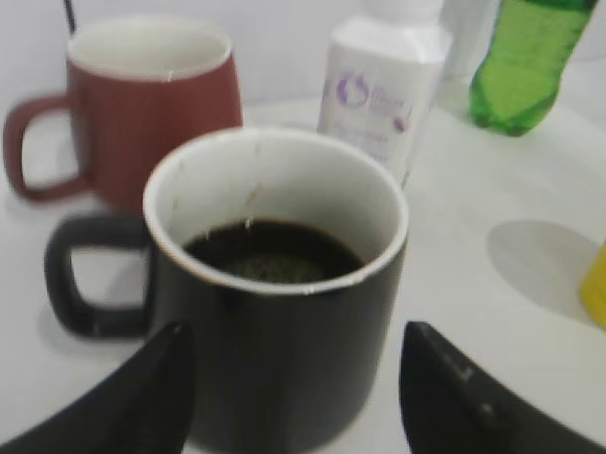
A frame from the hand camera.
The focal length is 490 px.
To center the cup seen at (154, 79) on the tool axis, the gripper moves 2.4 in left and 2.2 in up.
To be level with the cup seen at (154, 79), the gripper must still advance 4.9 in.
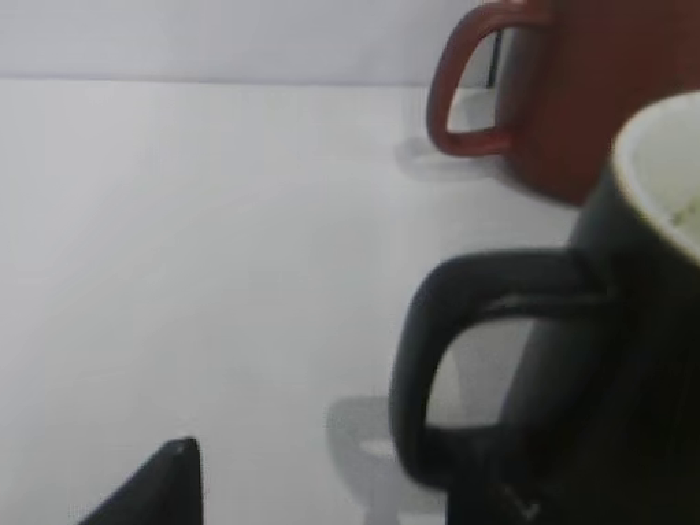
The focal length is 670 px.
To center the handle seen at (489, 19) on the tool axis, the gripper moves 2.3 in right and 3.3 in up.
To be level with the handle seen at (489, 19), the gripper must still advance 6.2 in.
